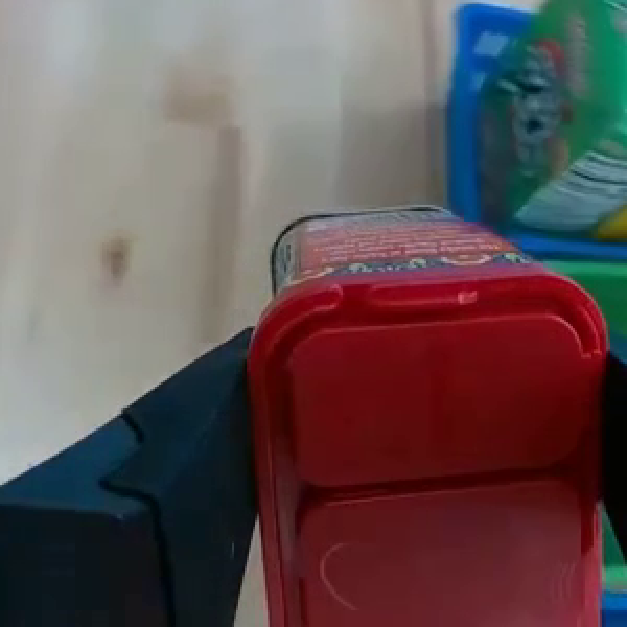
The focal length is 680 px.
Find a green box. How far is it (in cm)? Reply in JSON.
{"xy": [596, 84], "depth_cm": 22.4}
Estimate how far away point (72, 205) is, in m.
0.284
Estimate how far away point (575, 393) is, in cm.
8.7
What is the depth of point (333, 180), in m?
0.318
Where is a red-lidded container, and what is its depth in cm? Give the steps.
Location: (425, 406)
Edge pixels: (251, 418), (598, 418)
Apparent span = 598 - 251 = 347 px
True span ≈ 4.5 cm
Distance from the camera = focal length × true span / apparent span = 680 × 4.5 / 347 = 8.8 cm
